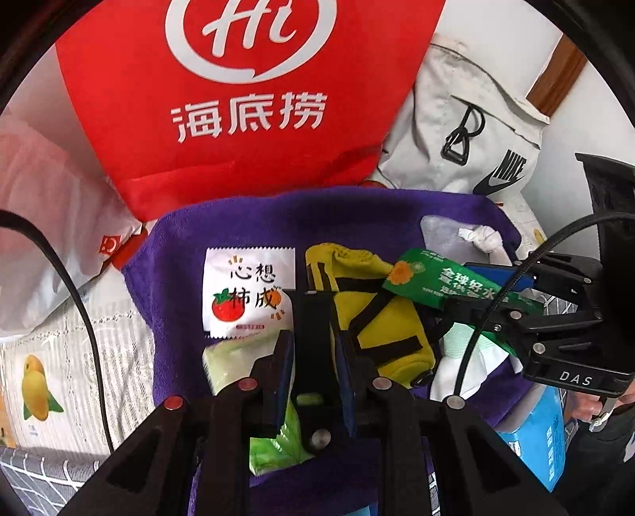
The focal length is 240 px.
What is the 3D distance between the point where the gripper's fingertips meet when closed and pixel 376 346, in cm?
3.8

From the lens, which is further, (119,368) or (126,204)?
(126,204)

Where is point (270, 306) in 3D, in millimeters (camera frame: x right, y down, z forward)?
(-28, 20, 158)

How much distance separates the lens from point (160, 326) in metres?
0.117

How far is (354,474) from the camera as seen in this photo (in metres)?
0.115

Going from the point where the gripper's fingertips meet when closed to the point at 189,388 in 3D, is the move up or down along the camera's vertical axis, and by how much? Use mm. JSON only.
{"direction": "down", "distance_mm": 29}

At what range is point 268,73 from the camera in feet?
0.319

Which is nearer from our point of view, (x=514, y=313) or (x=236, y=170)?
(x=514, y=313)

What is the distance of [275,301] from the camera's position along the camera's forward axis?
0.527 ft

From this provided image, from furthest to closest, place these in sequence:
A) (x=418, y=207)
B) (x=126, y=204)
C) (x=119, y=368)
1. (x=418, y=207)
2. (x=126, y=204)
3. (x=119, y=368)

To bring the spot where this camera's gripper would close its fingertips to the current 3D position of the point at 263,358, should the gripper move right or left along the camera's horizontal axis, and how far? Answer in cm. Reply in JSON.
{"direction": "left", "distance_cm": 2.2}

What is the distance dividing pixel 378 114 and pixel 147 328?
228mm

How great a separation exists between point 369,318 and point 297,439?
8.3 centimetres

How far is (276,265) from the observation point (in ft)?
0.555

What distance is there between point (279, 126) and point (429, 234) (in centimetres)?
16.3

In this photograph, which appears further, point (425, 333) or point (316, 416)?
point (425, 333)

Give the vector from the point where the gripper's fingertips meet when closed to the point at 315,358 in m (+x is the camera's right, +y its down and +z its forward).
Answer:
(0.001, 0.008, -0.009)

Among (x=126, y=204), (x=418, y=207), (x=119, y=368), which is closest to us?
(x=119, y=368)

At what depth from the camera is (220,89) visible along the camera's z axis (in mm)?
98

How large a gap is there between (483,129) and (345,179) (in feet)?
0.516

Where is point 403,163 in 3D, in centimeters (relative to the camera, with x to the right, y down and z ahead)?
(9.0, -11.2, 21.3)

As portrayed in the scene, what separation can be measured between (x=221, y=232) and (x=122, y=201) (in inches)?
4.39

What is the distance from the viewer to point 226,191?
0.174 m

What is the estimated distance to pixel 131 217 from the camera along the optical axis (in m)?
0.169

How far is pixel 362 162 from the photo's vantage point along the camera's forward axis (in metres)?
0.188

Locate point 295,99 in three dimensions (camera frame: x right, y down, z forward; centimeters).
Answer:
(-1.0, -10.6, 11.9)

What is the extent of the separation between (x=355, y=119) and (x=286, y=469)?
231 mm
